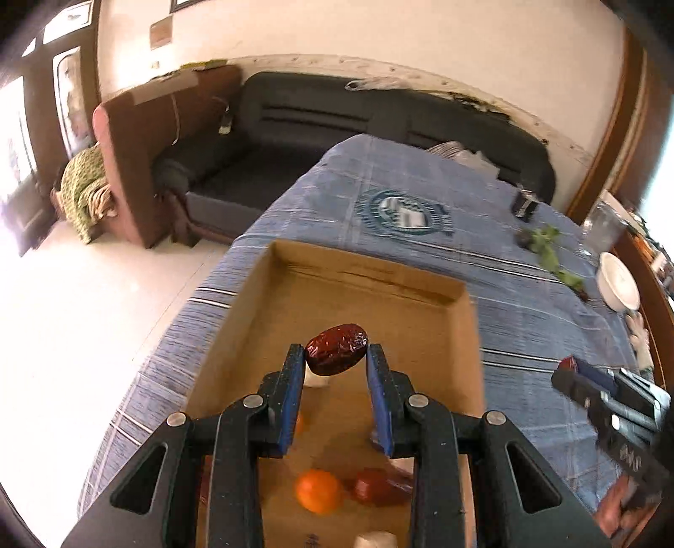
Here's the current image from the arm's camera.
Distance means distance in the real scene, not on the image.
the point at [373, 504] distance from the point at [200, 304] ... 0.223 m
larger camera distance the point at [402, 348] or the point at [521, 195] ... the point at [521, 195]
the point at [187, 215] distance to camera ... 1.124 m
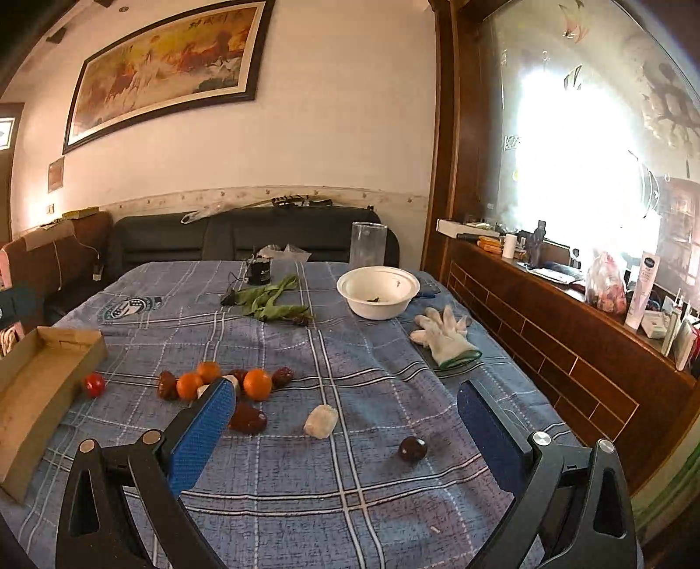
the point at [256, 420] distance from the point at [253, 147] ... 1.637 m
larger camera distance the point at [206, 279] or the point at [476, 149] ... the point at [476, 149]
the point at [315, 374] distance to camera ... 0.328 m
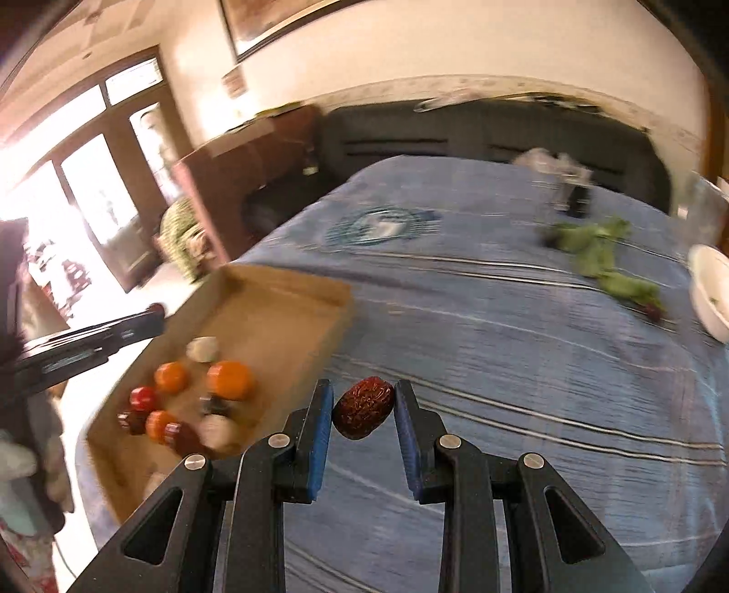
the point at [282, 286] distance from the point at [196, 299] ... 0.121 m
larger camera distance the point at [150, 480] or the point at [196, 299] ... the point at [196, 299]
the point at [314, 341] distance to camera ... 0.257 m
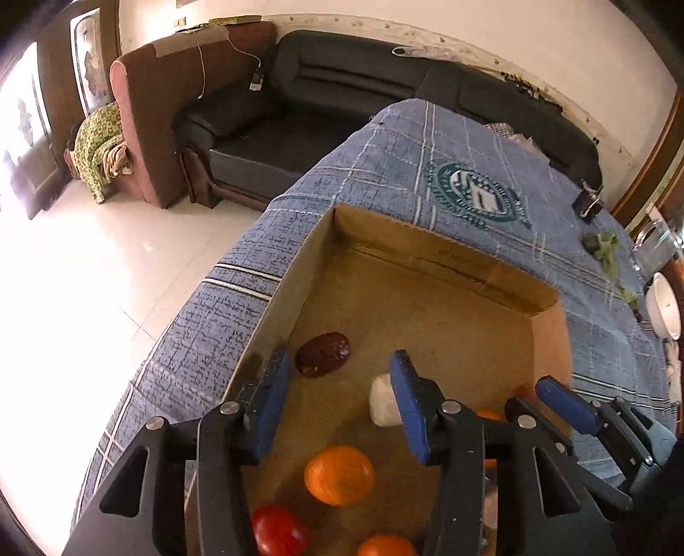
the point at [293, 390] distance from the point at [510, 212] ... 0.316 m
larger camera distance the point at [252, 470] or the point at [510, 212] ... the point at [510, 212]
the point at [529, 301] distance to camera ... 0.178 m
